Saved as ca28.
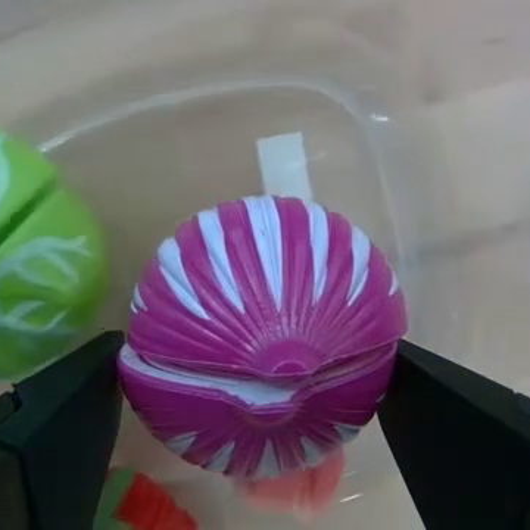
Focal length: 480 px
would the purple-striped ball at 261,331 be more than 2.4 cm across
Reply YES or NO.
YES

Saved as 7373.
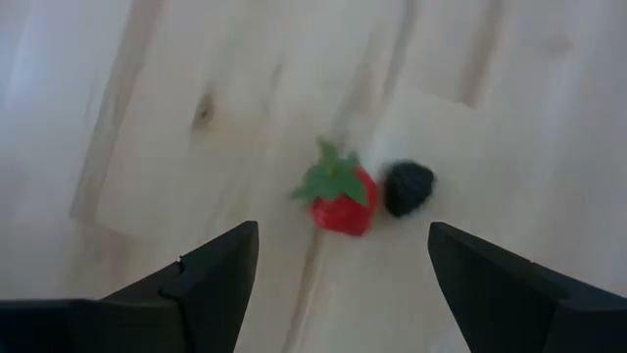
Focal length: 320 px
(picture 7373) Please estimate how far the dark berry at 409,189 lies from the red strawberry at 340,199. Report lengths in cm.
Approximately 3.2 cm

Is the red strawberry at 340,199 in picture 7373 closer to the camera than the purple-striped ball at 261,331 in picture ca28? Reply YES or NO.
NO

